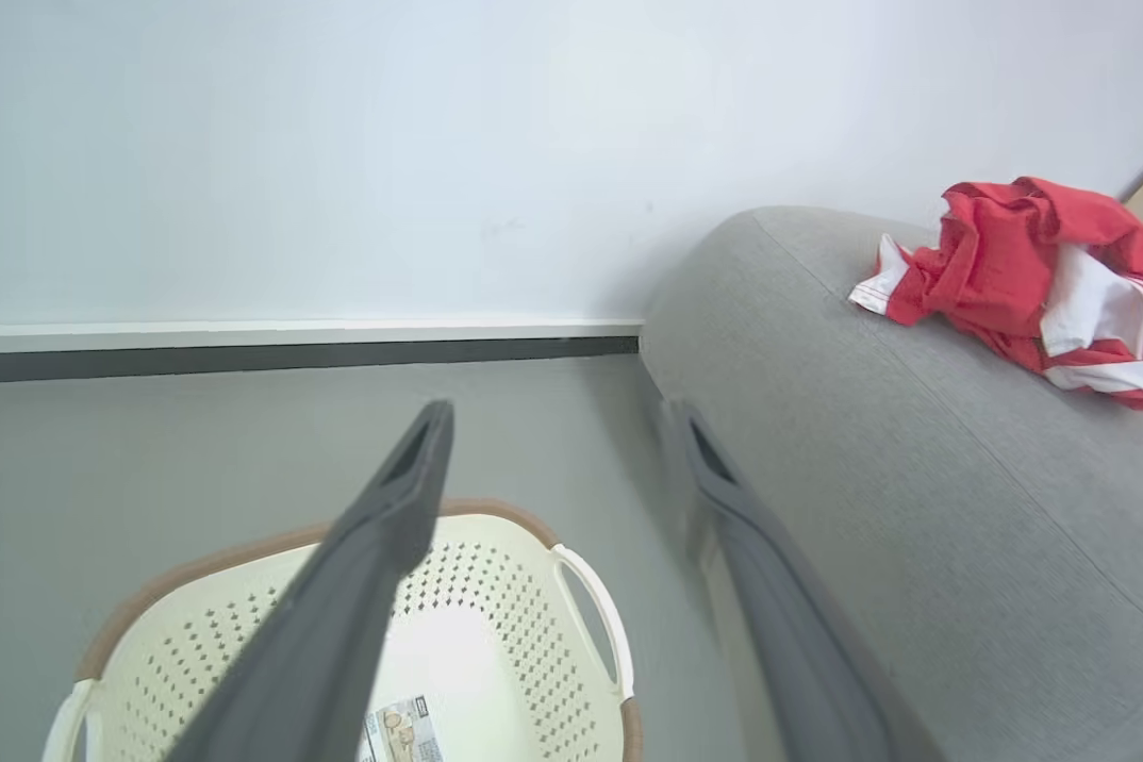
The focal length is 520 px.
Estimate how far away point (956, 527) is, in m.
0.37
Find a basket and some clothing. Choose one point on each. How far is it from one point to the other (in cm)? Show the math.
Basket: pixel (507, 602), depth ≈ 45.5 cm
Clothing: pixel (1034, 283), depth ≈ 38.1 cm
Gap in the image plane ≈ 48.9 cm
Depth gap = 45.5 - 38.1 = 7.4 cm
Distance = √(gap in the image plane² + depth gap²) = √(48.9² + 7.4²) = 49.5 cm
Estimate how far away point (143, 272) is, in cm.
47.1
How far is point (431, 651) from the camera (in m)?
0.45
